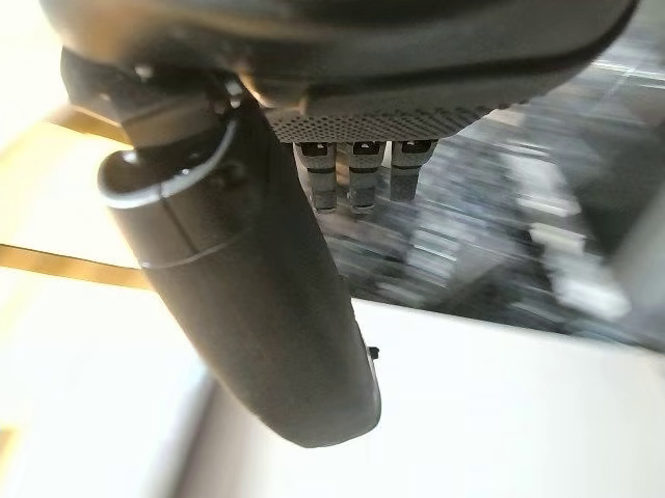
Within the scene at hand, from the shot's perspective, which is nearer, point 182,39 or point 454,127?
point 182,39

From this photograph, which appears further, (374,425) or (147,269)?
(374,425)

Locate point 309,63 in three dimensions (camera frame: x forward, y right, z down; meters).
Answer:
(0.053, -0.004, -0.033)

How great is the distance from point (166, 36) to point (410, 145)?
107 millimetres

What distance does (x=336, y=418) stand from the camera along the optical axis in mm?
85

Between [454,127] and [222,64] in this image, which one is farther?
[454,127]

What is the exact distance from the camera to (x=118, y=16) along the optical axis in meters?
0.042

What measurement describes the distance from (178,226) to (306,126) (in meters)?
0.044

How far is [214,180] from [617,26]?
0.071 metres

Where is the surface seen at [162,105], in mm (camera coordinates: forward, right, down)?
(51, -28, -25)

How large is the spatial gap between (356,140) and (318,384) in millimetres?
70

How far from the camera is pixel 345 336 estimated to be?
0.078 m

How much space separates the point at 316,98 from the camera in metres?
0.063

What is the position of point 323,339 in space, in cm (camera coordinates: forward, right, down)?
(7.1, -0.2, 1.8)

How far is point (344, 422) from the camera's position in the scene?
8.7cm

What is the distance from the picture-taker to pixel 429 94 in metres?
0.065

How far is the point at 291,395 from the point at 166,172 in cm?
5.4

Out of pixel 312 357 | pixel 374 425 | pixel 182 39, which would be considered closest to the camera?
pixel 182 39

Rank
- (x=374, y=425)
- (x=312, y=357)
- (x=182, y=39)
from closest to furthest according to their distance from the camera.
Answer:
(x=182, y=39) → (x=312, y=357) → (x=374, y=425)

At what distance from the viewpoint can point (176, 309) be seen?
0.214ft

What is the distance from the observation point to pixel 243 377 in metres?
0.068

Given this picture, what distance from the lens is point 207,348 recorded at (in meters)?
0.067

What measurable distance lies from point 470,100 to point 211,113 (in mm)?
53
